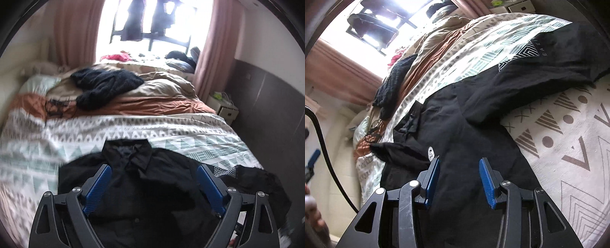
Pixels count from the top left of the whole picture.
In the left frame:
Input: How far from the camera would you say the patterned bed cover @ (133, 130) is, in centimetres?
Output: About 56.3 centimetres.
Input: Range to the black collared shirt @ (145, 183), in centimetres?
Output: About 34.0 centimetres.
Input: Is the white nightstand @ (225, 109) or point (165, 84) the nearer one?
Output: Point (165, 84).
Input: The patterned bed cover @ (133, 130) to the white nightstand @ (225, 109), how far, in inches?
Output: About 49.1 inches.
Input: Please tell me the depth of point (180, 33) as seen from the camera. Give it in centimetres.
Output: About 165.3 centimetres.
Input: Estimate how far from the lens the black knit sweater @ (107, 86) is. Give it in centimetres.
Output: About 65.2 centimetres.
